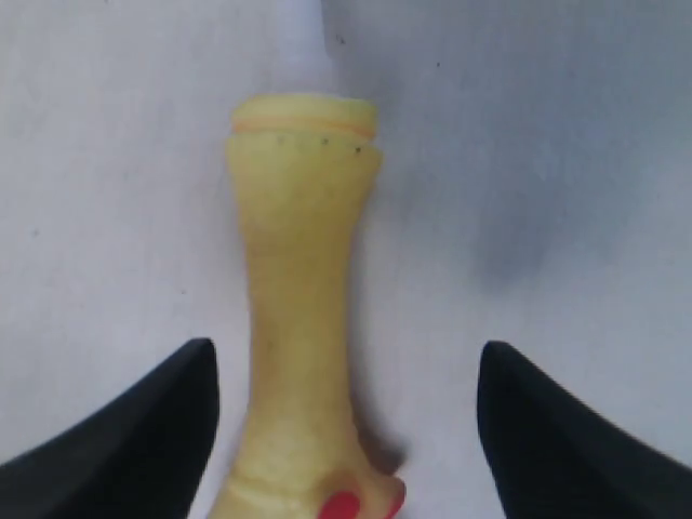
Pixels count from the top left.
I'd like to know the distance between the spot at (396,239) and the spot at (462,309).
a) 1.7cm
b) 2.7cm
b
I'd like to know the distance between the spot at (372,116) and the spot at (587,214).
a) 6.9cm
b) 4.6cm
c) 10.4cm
a
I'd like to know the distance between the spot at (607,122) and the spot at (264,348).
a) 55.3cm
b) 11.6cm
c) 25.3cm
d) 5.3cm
b
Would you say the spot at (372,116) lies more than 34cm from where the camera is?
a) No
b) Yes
a
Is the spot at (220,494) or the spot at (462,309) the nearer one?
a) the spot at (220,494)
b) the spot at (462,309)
a
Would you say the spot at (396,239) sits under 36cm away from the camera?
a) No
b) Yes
b
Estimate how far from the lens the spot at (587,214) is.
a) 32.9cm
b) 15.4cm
b
